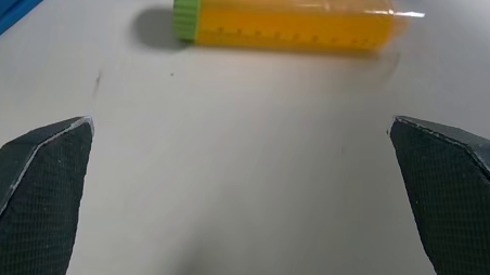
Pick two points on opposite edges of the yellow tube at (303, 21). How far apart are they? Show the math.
Actual span ≈ 10.5 cm
Edge pixels: (175, 2), (396, 35)
Span in the image = √((396 − 175)² + (35 − 2)²) = 223 px
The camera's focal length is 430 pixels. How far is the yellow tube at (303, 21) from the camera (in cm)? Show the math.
Depth = focal length × actual span / span in the image = 430 × 10.5 / 223 = 20.2 cm
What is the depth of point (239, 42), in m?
0.207
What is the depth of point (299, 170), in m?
0.164
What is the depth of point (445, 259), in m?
0.079
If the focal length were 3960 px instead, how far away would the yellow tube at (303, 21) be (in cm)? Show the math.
Depth = focal length × actual span / span in the image = 3960 × 10.5 / 223 = 186.5 cm
